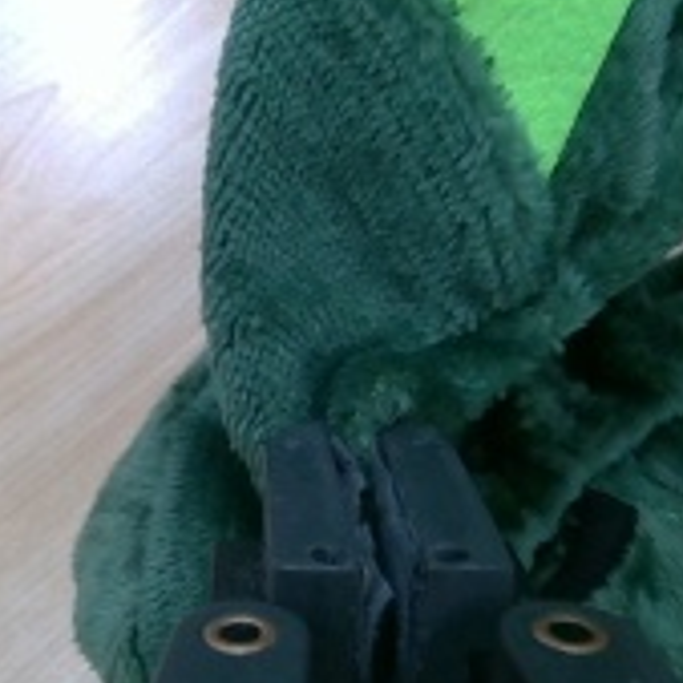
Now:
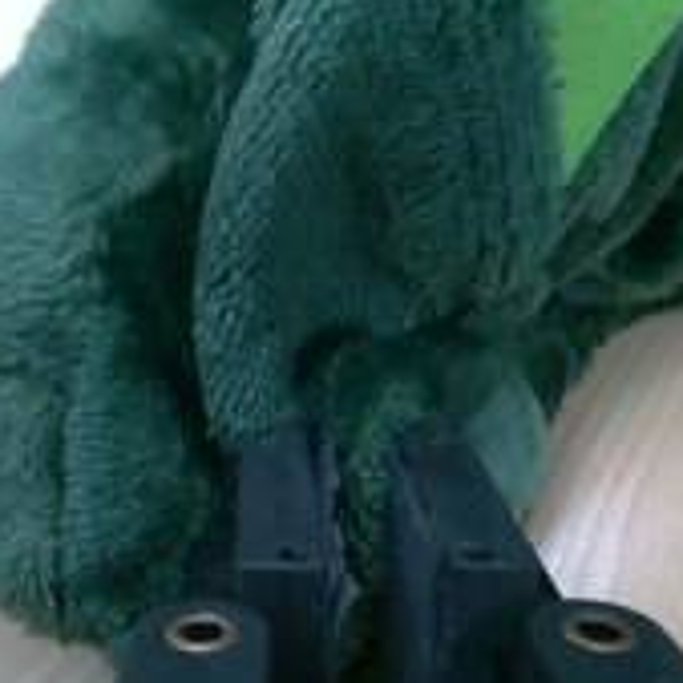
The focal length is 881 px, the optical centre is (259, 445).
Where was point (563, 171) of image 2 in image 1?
moved
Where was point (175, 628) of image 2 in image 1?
on the gripper
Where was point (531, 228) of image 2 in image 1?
moved
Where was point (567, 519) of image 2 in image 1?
out of view
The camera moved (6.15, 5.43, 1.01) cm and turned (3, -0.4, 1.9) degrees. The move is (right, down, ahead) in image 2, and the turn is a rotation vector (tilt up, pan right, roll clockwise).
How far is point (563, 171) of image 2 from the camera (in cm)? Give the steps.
Same point in image 1: it moved, so can't triangulate
Estimated depth ≈ 10.1 cm
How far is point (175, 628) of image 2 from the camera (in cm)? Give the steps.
Same point in image 1: it moves with the camera, so can't triangulate
Estimated depth ≈ 7.1 cm
